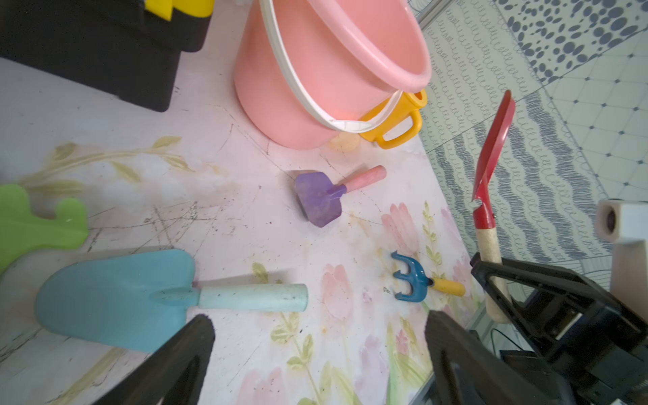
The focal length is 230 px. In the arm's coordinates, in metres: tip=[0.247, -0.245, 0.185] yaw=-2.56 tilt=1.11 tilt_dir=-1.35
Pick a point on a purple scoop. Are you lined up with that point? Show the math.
Purple scoop: at (318, 194)
Where the gripper would land, going straight down: (217, 332)
Offset right in the picture ≈ 0.102 m
Offset up in the picture ≈ 0.165 m
Picture right, in the arm's axes = (cos(yaw), sin(yaw)) = (cos(-2.56), sin(-2.56)) = (-0.836, -0.549)
Picture up, in the arm's axes = (-sin(yaw), cos(yaw)) = (0.549, -0.836)
Move = offset right × picture right + offset up × picture up = 0.102 × (-0.836, -0.549) + 0.165 × (0.549, -0.836) = (0.005, -0.194) m
Goal = tip + move = (0.247, -0.245) + (0.005, -0.194) = (0.252, -0.439) m
Distance to move = √(0.005² + (-0.194)²) = 0.194 m
Lined up (within 0.02 m)? 0.194 ≥ 0.02, so no
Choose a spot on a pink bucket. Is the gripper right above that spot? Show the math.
Pink bucket: at (354, 44)
Where the gripper would land, going straight down: (217, 332)
Offset right in the picture ≈ 0.018 m
Offset up in the picture ≈ 0.183 m
Picture right, in the arm's axes = (cos(yaw), sin(yaw)) = (cos(-2.56), sin(-2.56)) = (-0.836, -0.549)
Picture up, in the arm's axes = (-sin(yaw), cos(yaw)) = (0.549, -0.836)
Move = offset right × picture right + offset up × picture up = 0.018 × (-0.836, -0.549) + 0.183 × (0.549, -0.836) = (0.085, -0.163) m
Goal = tip + move = (0.247, -0.245) + (0.085, -0.163) = (0.332, -0.408) m
Distance to move = √(0.085² + (-0.163)²) = 0.184 m
Lined up (within 0.02 m)? 0.184 ≥ 0.02, so no
